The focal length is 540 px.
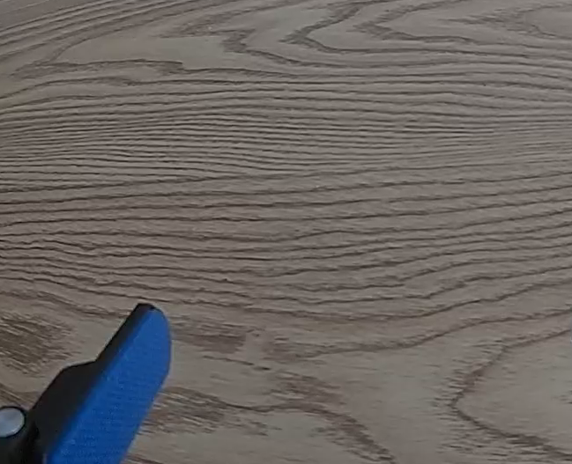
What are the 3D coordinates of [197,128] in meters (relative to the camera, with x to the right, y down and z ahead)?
(-0.043, -0.049, 0.254)

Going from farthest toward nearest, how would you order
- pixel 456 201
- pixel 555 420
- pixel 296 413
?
pixel 456 201
pixel 296 413
pixel 555 420

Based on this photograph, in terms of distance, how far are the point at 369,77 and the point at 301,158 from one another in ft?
0.17

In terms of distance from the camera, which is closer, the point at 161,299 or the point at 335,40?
the point at 161,299

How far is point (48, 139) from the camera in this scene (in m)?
0.28

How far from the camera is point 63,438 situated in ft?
0.26

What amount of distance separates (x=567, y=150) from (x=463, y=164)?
0.147ft

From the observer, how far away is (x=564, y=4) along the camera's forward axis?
0.772 feet

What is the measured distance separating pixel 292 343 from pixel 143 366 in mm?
92

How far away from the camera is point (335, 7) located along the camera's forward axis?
271 millimetres

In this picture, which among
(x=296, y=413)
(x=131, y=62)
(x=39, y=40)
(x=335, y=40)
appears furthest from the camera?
(x=39, y=40)

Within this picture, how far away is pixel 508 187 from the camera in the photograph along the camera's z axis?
0.20 metres

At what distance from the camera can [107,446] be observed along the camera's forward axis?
0.298 ft

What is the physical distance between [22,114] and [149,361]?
0.815 feet

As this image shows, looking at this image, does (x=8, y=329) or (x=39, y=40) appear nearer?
(x=8, y=329)

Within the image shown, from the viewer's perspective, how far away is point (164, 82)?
0.28 m

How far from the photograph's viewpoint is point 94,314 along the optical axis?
222mm

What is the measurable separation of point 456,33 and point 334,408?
0.18 m

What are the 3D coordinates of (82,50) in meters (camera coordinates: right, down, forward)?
(-0.132, -0.109, 0.311)

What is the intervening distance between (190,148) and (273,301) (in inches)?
3.46

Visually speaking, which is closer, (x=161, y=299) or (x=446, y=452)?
(x=446, y=452)

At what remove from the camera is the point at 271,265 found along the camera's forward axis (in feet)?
0.69

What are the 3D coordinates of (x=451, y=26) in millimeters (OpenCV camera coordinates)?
(81, -101, 245)
